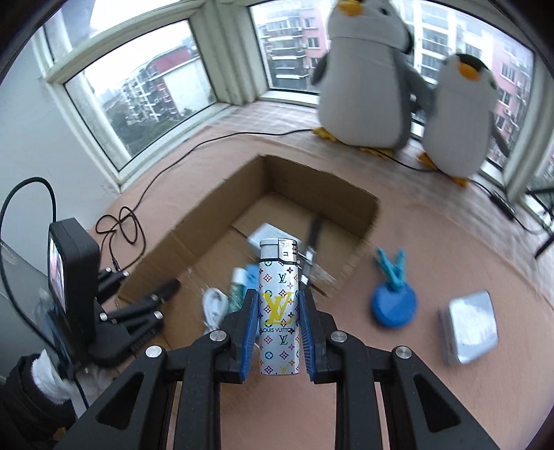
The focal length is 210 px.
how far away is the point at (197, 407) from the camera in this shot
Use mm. 43 millimeters
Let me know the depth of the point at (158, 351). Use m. 0.064 meters
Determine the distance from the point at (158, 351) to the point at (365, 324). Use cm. 18.6 centimeters
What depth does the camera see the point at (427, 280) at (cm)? 19.5 centimeters
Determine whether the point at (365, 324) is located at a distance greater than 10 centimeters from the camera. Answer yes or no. yes
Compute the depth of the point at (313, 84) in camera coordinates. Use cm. 31.6 centimeters
